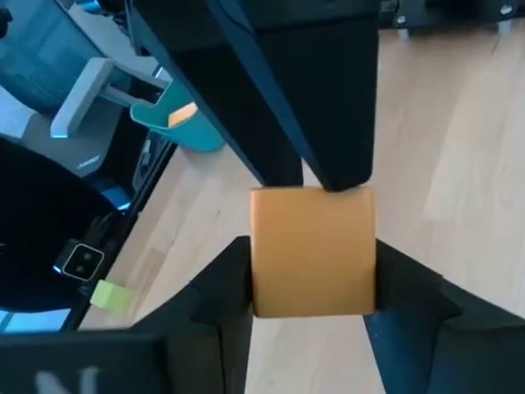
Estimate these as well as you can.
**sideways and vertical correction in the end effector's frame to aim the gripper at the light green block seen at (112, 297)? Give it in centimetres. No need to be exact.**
Left by 21 centimetres, down by 22 centimetres

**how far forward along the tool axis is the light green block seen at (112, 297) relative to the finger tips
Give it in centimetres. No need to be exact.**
Approx. 27 centimetres

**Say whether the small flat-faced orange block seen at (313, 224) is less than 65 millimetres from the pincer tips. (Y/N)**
Y

